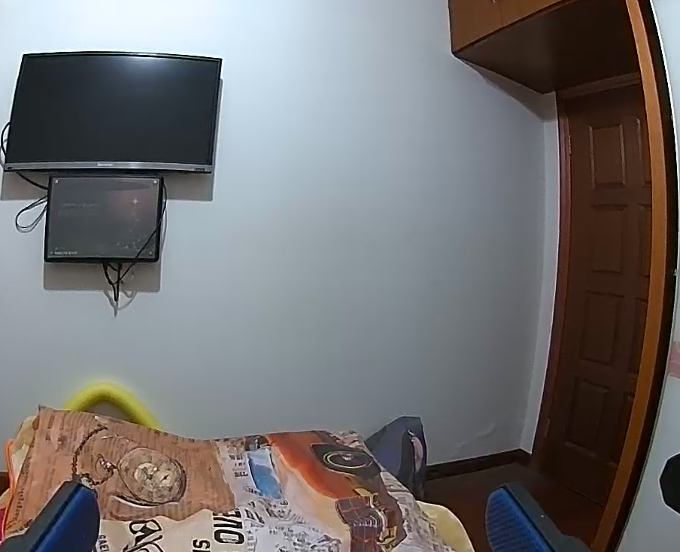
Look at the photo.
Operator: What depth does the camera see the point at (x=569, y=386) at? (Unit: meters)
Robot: ~2.056 m
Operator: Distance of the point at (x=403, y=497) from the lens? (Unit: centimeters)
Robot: ~79.6 cm
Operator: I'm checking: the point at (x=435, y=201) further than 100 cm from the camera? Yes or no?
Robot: Yes
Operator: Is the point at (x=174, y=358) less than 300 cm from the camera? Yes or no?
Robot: Yes
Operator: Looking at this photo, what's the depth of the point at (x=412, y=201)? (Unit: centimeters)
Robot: ~193.1 cm
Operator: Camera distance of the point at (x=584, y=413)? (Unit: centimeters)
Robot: ~194.1 cm
